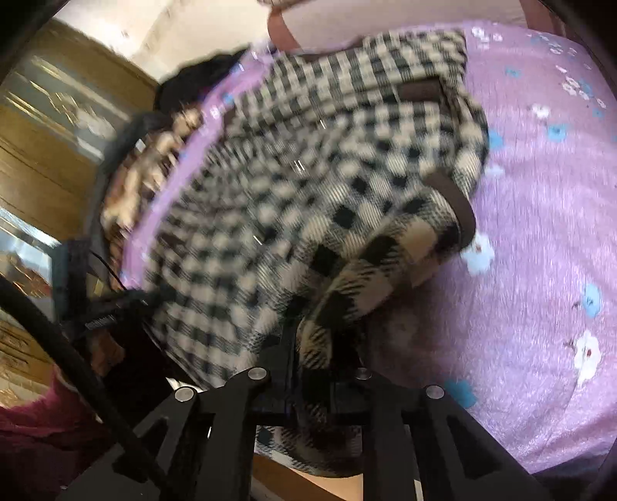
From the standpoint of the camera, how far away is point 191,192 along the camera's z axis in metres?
0.358

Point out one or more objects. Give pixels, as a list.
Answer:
- wooden cupboard [42, 153]

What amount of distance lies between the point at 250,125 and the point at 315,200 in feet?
0.729

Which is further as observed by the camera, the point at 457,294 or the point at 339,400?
the point at 457,294

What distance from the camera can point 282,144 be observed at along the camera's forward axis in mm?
252

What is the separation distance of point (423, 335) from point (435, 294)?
0.025 meters

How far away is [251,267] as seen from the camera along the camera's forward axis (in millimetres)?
177

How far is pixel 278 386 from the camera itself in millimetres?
76

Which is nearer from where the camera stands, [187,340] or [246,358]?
[246,358]

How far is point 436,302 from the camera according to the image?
120mm

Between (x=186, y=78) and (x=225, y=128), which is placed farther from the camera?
(x=186, y=78)

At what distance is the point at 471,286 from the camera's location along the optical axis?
0.111 metres

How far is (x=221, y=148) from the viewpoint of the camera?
1.105 ft

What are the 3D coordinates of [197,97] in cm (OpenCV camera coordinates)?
(-39.3, -61.8, 64.8)

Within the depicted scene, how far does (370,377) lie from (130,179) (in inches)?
25.91

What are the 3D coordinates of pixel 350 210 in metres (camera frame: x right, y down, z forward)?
(0.029, -0.035, 0.147)

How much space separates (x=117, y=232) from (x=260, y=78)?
22.95 inches

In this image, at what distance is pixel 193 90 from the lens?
633 mm
